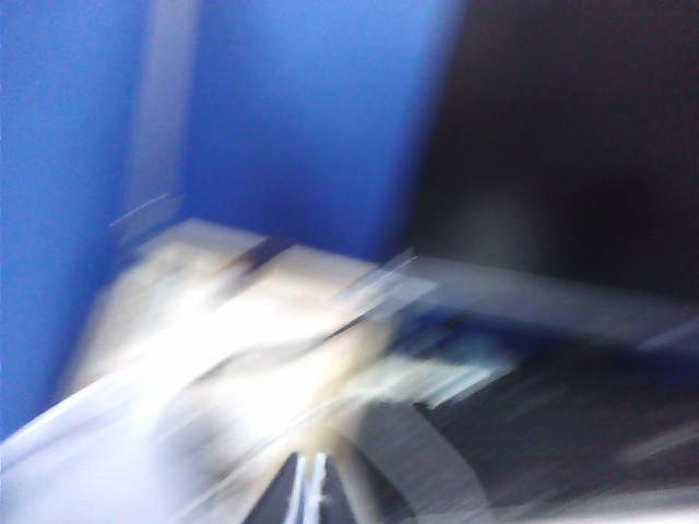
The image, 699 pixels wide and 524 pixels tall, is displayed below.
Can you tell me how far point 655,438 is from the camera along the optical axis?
50.2 cm

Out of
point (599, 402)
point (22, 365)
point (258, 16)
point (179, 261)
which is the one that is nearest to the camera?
point (22, 365)

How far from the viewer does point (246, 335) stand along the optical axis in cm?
37.7

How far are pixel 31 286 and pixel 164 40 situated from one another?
0.911ft

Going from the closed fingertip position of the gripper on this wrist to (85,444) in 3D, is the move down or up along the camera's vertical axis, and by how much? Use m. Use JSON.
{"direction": "down", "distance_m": 0.075}

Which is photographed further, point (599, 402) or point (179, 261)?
point (599, 402)

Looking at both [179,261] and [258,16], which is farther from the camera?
[258,16]

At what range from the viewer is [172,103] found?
1.649 ft

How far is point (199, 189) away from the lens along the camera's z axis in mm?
544

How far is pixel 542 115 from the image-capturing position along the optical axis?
40.8 centimetres

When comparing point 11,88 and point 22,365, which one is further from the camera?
point 22,365

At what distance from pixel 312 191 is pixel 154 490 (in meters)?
0.35

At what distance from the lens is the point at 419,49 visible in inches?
20.41

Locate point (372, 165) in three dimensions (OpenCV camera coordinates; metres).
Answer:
(0.016, -0.111, 0.558)

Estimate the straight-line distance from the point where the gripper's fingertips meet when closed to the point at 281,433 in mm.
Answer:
285

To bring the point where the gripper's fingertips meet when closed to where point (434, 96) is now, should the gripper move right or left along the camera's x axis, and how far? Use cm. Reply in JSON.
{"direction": "right", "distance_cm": 6.9}

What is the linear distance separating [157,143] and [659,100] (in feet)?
1.53

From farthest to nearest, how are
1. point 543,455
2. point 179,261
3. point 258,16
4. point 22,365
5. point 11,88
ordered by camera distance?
point 258,16 > point 543,455 > point 179,261 > point 22,365 > point 11,88

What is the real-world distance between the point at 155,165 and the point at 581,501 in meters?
0.50

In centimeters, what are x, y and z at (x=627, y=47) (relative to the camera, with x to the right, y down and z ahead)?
(21.2, -17.1, 39.3)

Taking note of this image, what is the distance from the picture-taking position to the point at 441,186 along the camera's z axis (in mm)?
423

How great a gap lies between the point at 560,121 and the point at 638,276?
0.571 feet

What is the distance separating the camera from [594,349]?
1.964 ft

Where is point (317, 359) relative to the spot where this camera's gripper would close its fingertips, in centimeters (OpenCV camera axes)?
(-2.2, 3.5, 27.7)

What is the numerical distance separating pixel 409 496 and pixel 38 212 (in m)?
0.31

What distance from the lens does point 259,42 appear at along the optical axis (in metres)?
0.50

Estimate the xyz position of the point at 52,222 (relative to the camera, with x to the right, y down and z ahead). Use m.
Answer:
(-0.203, -0.027, 0.331)
